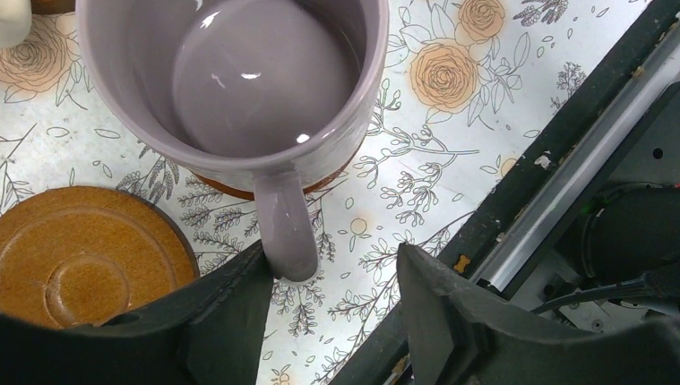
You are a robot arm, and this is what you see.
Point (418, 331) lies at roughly twelve centimetres from the camera.
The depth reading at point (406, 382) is twenty-one centimetres.
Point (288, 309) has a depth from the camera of twenty-one centimetres.
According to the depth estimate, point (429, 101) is twenty-two centimetres from the camera.
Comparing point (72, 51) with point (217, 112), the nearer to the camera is point (217, 112).
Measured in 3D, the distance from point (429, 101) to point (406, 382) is sixteen centimetres.
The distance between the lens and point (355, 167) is twenty-one centimetres.
